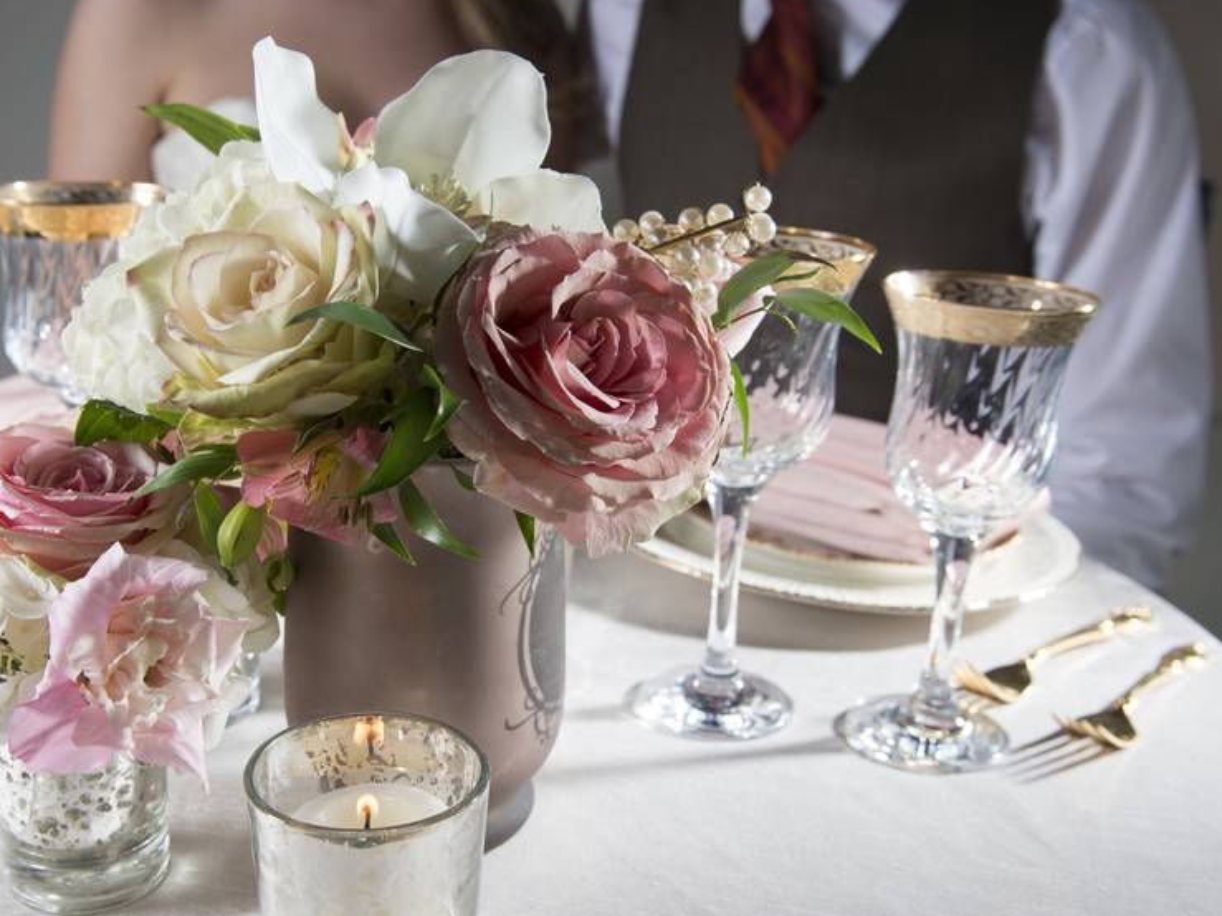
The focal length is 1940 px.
<question>Checking: how far is the gold fork located at column 1024, row 667 from my camera right now? Tell me briefly.</question>
<answer>The depth of the gold fork located at column 1024, row 667 is 779mm.</answer>
<question>Checking: how far is the white dinner plate located at column 880, row 579 from my camera right now? Tell me briefly.</question>
<answer>The depth of the white dinner plate located at column 880, row 579 is 832mm.</answer>
<question>Checking: how far is the metallic silver vase from my camera right now? Tell me briefly.</question>
<answer>The depth of the metallic silver vase is 621mm.</answer>
